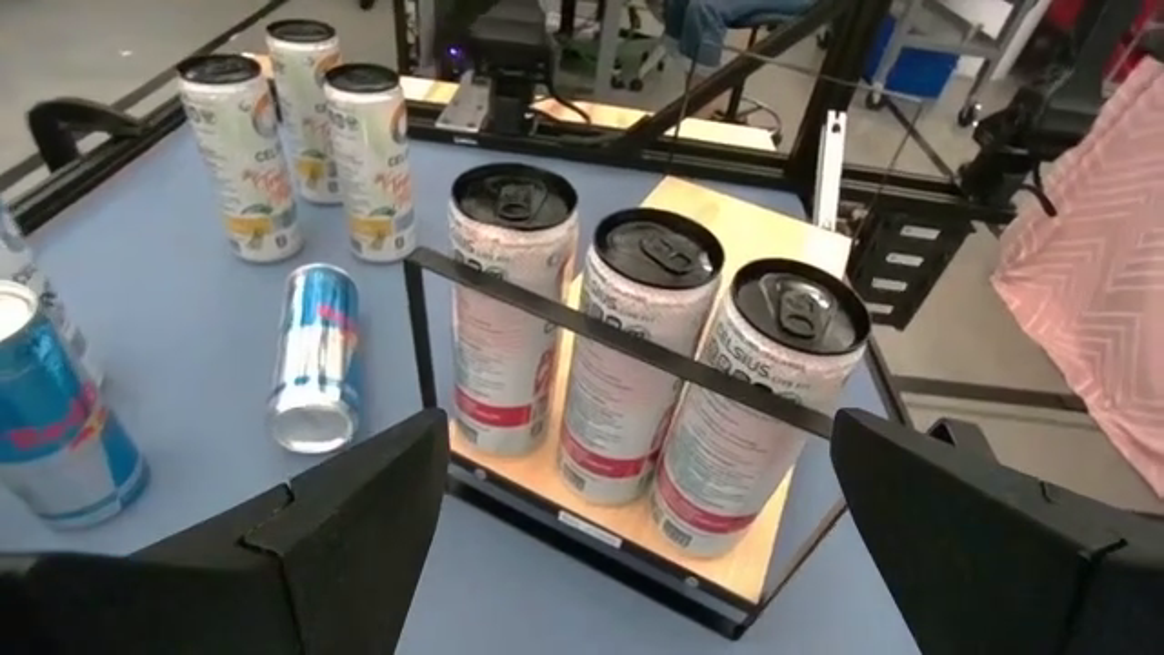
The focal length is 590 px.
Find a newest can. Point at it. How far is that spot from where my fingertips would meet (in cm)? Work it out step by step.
Where the fingertips would meet: at (642, 436), depth ≈ 11.0 cm
Newest can: at (224, 90), depth ≈ 39.3 cm
Ahead = object depth − fingertip depth = 39.3 − 11.0 = 28.3 cm
Right of the fingertips ≈ -25.5 cm
Down from the fingertips ≈ -18.3 cm
Total distance = √(ahead² + right² + down²) = √(28.3² + (-25.5)² + (-18.3)²) = 42.3 cm
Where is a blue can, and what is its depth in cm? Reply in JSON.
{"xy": [313, 408], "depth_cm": 34.5}
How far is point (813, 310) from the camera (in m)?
0.223
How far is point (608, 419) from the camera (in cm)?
27.3
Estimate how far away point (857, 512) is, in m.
0.098
